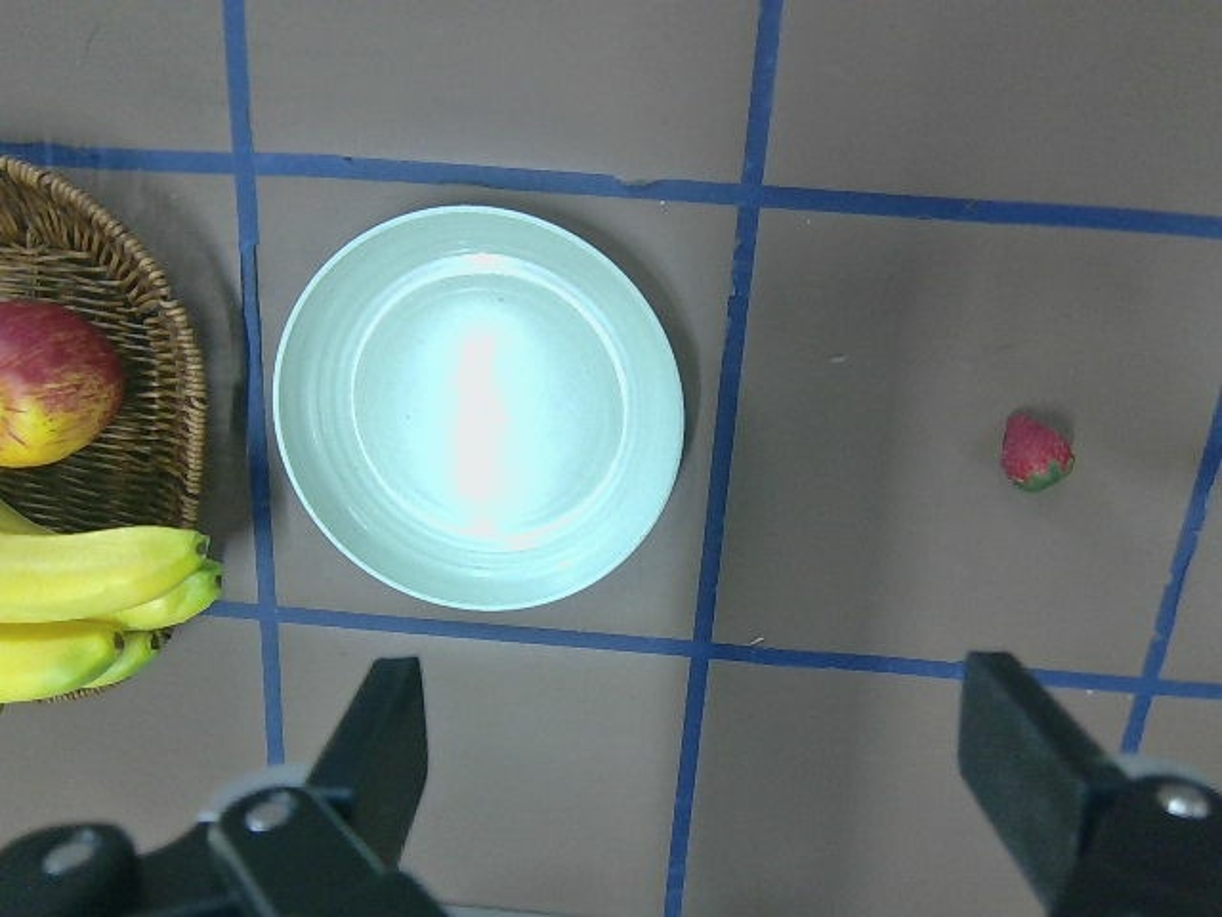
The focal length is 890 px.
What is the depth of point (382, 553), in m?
0.451
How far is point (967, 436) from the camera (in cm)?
44.0
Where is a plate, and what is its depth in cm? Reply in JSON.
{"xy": [478, 396], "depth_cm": 43.9}
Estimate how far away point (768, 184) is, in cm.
41.0
